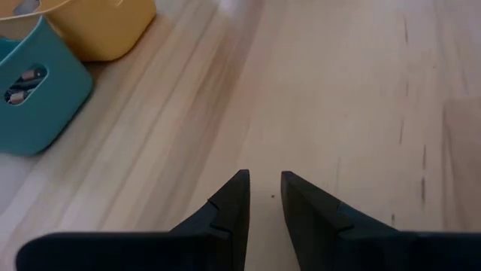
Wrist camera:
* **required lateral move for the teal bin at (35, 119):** left
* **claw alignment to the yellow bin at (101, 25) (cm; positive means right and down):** [-12.8, -7.5]
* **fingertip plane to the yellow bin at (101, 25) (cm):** 12.4
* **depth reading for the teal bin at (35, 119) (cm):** 17.4
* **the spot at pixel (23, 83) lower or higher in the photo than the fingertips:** higher
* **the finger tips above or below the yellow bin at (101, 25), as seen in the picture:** below
